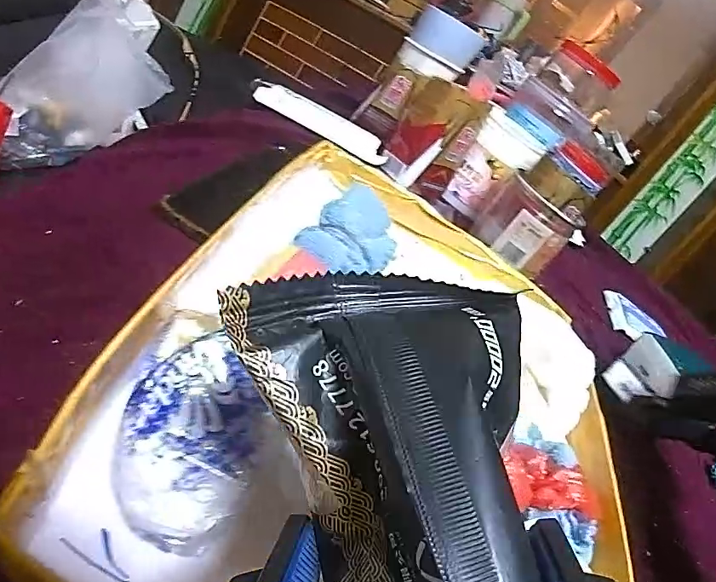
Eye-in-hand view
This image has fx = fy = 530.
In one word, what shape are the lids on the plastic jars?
round
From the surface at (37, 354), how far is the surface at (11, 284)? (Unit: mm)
Roughly 42 millimeters.
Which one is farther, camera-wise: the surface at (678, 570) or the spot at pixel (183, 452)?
The surface at (678, 570) is further.
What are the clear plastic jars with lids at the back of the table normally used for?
storing things
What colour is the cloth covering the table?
dark purple or maroon
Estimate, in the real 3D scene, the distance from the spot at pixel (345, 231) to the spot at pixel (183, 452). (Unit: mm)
approx 165 millimeters
